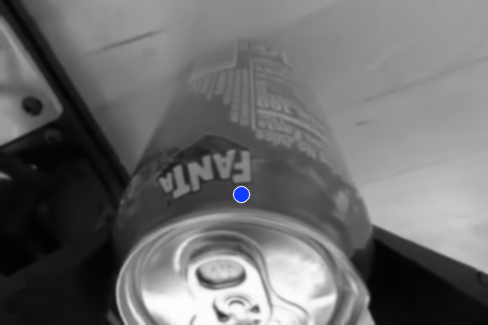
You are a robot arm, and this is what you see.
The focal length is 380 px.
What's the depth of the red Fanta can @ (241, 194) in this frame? 7.8cm.
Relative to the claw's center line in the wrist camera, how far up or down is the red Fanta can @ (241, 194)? 2.5cm up.
